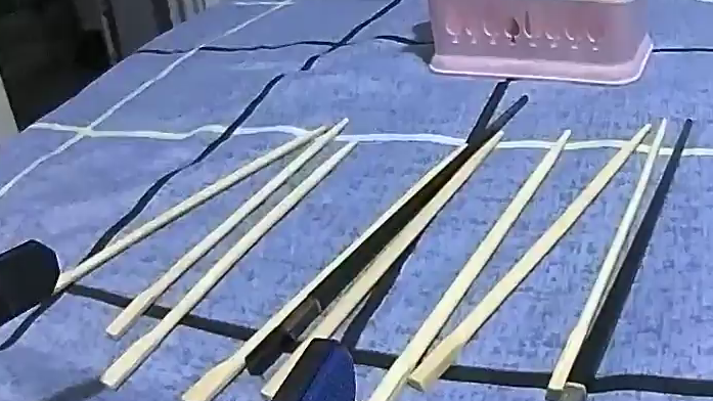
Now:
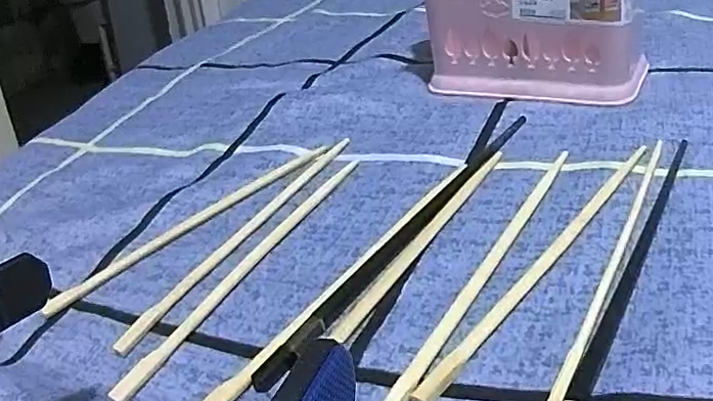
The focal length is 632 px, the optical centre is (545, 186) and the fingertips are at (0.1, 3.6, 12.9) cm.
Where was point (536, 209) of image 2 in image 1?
[538, 188]
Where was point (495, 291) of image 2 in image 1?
[496, 270]
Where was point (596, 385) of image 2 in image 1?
[600, 366]
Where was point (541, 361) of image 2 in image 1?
[543, 341]
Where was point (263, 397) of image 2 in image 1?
[258, 384]
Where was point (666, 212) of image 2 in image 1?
[671, 190]
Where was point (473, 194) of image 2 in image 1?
[474, 173]
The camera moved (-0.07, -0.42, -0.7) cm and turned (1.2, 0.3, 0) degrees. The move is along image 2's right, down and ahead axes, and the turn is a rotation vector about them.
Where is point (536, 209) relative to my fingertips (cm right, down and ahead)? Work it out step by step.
In image 1: (538, 188)
Lens distortion: small
Corrected for the turn = (538, 188) rotated by (-1.2, -0.3, 0) degrees = (535, 201)
Shift in y = 201 − 209 = -8 px, too small to triangulate
Depth ≈ 30.1 cm
Right of the camera = (x − centre x) × depth ÷ focal length = (536 − 545) × 30.1 ÷ 632 = -0.4 cm
Down from the camera = (y − centre y) × depth ÷ focal length = (209 − 186) × 30.1 ÷ 632 = 1.1 cm
Offset = (right, down, depth) − fingertips = (-0.4, 1.1, 30.1) − (0.1, 3.6, 12.9) = (-0.5, -2.5, 17.2) cm
Between the fingers? no
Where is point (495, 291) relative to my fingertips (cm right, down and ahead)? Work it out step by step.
In image 1: (496, 270)
Lens distortion: small
Corrected for the turn = (496, 270) rotated by (-1.2, -0.3, 0) degrees = (493, 284)
Shift in y = 284 − 291 = -7 px, too small to triangulate
Depth ≈ 25.1 cm
Right of the camera = (x − centre x) × depth ÷ focal length = (495 − 545) × 25.1 ÷ 632 = -2.0 cm
Down from the camera = (y − centre y) × depth ÷ focal length = (291 − 186) × 25.1 ÷ 632 = 4.2 cm
Offset = (right, down, depth) − fingertips = (-2.0, 4.2, 25.1) − (0.1, 3.6, 12.9) = (-2.1, 0.6, 12.2) cm
Between the fingers? no
